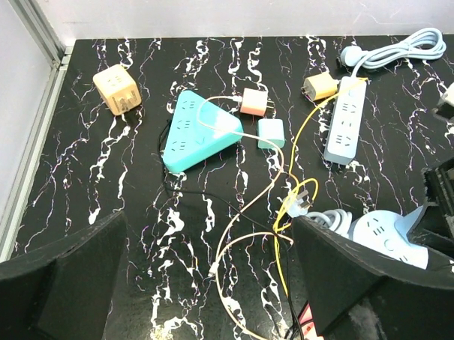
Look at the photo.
Does hugging the right side of the frame give less or more clearance from the white power strip @ column 341, row 146 than hugging the left side?
Less
Suppose the teal triangular power strip @ column 191, row 142 got nudged directly toward the white power strip @ column 341, row 146. Would it move to the left or right in the image?
Right
